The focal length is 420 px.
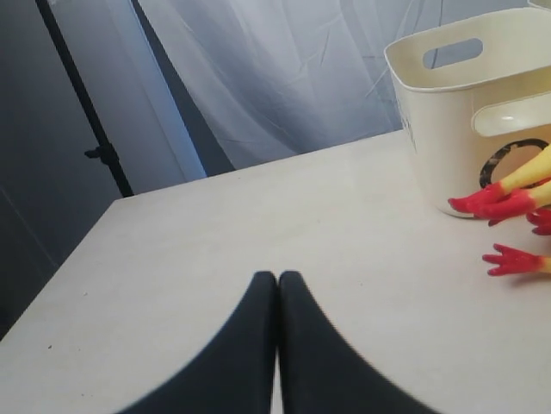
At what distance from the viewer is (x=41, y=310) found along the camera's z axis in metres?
0.526

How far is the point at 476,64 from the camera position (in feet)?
1.890

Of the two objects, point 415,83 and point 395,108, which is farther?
point 395,108

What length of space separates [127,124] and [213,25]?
40.0 cm

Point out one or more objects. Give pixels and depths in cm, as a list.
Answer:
- red feet (485,199): 32.7 cm
- black pole (89,113): 80.2 cm

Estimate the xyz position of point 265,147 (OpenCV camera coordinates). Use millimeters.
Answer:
(-21, -95, 988)

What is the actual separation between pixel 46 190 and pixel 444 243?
3.420ft

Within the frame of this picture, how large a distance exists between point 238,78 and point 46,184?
0.611 meters

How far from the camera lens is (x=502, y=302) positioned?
33.6cm

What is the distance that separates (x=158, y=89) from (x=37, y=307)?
1.995 ft

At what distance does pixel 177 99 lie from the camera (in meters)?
1.001

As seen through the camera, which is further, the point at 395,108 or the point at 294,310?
the point at 395,108

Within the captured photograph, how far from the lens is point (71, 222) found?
45.60 inches

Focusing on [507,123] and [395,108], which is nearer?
[507,123]

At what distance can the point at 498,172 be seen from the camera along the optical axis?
0.393m

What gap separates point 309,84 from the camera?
0.816 meters

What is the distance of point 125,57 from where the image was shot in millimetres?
978

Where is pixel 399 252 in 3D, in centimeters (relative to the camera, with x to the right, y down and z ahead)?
(12.4, 6.4, 42.2)
